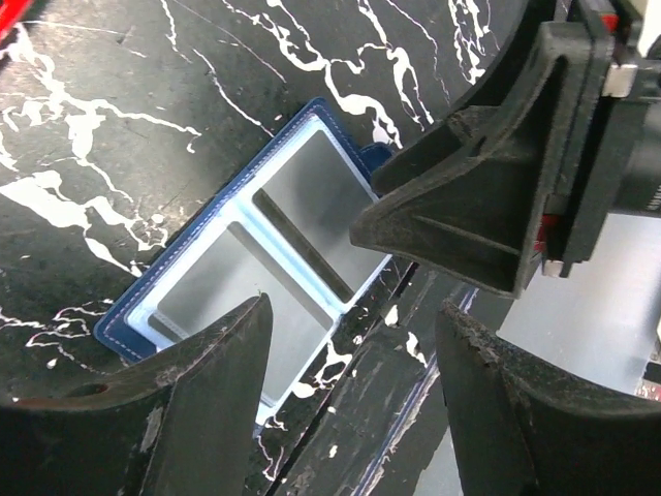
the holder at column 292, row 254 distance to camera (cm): 23.5
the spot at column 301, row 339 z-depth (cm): 24.5
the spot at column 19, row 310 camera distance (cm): 17.7
